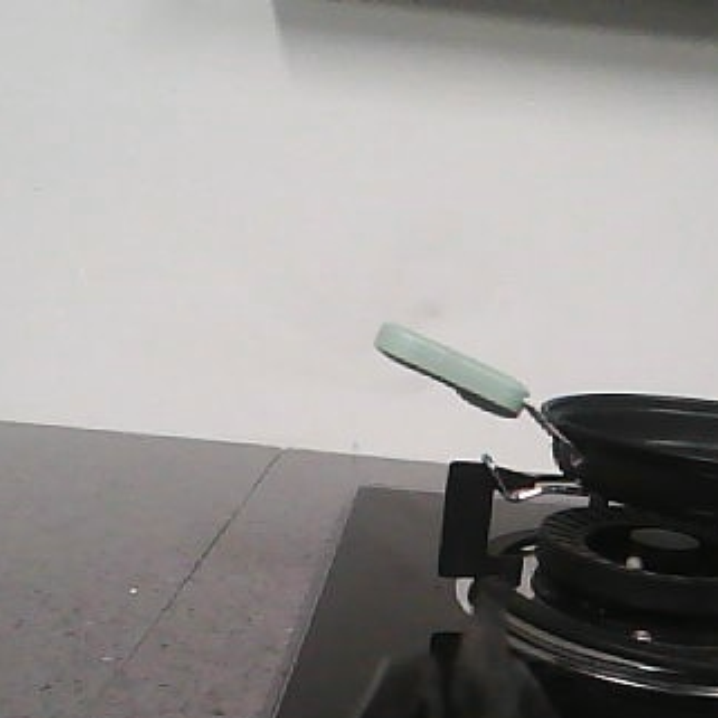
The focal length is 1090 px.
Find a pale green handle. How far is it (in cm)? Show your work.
Position in the image: (486, 385)
Opposite edges: (378, 333), (524, 406)
Size in the image = √((524 − 378)² + (406 − 333)²) = 163 px
Actual size ≈ 6.4 cm
Depth = focal length × actual size / size in the image = 1090 × 6.4 / 163 = 42.8 cm
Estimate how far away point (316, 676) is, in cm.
40.4
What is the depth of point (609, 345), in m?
0.73
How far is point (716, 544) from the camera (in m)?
0.44
